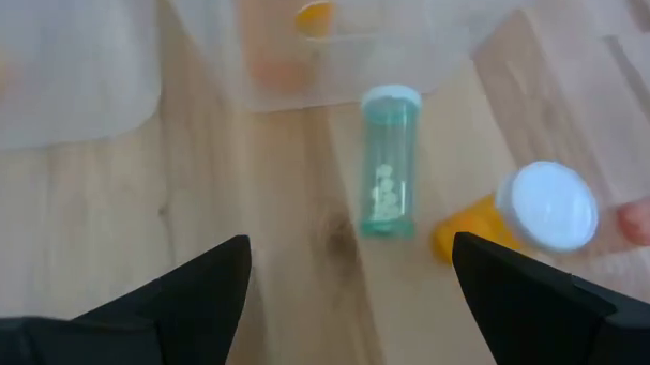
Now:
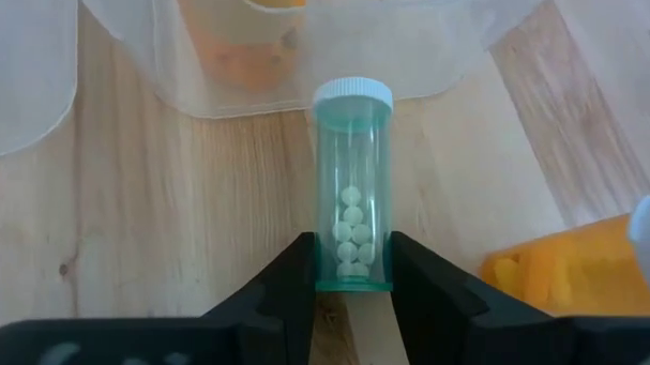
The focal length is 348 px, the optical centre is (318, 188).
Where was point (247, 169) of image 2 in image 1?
[284, 147]
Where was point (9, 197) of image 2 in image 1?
[121, 165]
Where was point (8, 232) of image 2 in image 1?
[122, 188]
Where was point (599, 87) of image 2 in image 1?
[558, 85]
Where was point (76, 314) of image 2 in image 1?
[172, 240]
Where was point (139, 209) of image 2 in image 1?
[209, 174]
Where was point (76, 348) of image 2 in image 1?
on the gripper
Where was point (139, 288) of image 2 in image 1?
[211, 227]
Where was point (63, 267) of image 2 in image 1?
[161, 210]
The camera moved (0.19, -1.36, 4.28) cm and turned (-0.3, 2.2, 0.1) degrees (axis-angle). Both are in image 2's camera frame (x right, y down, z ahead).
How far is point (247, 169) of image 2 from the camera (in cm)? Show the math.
Same point in image 1: (284, 147)
Lens distortion: small
Without the rotation = (284, 147) rotated by (0.3, -2.2, -0.1) degrees = (270, 145)
Disparity in y = 145 − 169 = -24 px
Pixels from centre = 145 − 188 = -43 px
Depth = (focal length × move down − pixels from centre × move ahead) / disparity = (348 × (-1.36) − (-43) × 4.28) / (-24) = (-473.28 − (-184.04)) / (-24) = -289.24 / (-24) = 12.1 cm
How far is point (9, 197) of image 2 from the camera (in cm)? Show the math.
Same point in image 1: (121, 165)
Lens distortion: small
Without the rotation = (121, 165) rotated by (0.3, -2.2, -0.1) degrees = (103, 163)
Disparity in x = 103 − 9 = 94 px
Pixels from centre = 103 − 318 = -215 px
Depth = (focal length × move right − pixels from centre × move ahead) / disparity = (348 × 0.19 − (-215) × 4.28) / 94 = (66.12 − (-920.2)) / 94 = 986.32 / 94 = 10.5 cm
